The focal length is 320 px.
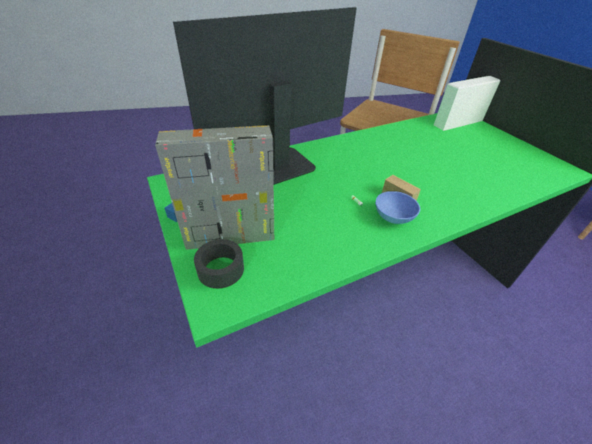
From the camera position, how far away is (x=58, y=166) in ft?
7.14

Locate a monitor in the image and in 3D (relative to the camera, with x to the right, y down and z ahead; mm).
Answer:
(268, 74), at (-75, -398, 864)

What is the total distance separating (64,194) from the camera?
6.415ft

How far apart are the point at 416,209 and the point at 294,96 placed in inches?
18.99

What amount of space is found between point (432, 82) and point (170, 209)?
1619mm

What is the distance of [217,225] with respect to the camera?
0.76 metres

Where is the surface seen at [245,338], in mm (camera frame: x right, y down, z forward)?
(-207, 476, 1308)

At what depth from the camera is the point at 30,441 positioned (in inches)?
40.41

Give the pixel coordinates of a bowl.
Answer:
(397,207)

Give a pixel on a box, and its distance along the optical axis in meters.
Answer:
(220, 183), 0.682 meters

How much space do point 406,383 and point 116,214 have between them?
1708mm

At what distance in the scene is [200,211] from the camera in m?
0.72

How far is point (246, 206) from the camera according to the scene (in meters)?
0.74

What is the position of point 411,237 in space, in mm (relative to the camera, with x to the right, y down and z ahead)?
(309, 42, 853)

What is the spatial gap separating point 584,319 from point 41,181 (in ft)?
10.02

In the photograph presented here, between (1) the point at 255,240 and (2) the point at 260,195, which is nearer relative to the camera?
(2) the point at 260,195

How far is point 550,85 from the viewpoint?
1.15 metres

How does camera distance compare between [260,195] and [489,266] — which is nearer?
[260,195]

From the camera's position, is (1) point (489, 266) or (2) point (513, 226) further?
(1) point (489, 266)

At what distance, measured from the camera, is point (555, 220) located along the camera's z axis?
1263 millimetres
